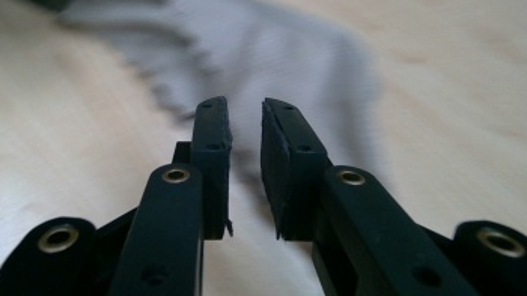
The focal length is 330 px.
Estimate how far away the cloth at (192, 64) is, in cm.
19.2
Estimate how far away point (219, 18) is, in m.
0.204
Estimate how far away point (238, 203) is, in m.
0.152
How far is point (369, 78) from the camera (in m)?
0.197
